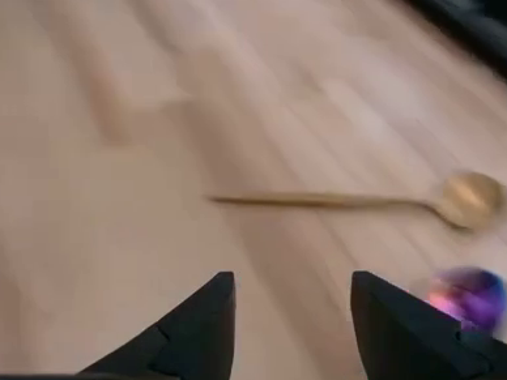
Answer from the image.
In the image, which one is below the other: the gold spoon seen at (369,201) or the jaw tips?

In the image, the jaw tips are below the gold spoon seen at (369,201).

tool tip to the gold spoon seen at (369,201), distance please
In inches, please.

Measured at the fingertips, my distance to the gold spoon seen at (369,201) is 6.6 in.

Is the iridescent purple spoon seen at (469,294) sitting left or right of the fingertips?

To center on the iridescent purple spoon seen at (469,294), the arm must translate right.

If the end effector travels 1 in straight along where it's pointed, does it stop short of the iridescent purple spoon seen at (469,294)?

yep

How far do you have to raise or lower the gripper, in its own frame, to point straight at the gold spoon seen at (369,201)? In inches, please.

The up/down offset of the gold spoon seen at (369,201) from the tool axis, in gripper coordinates, is 1.2 in down.

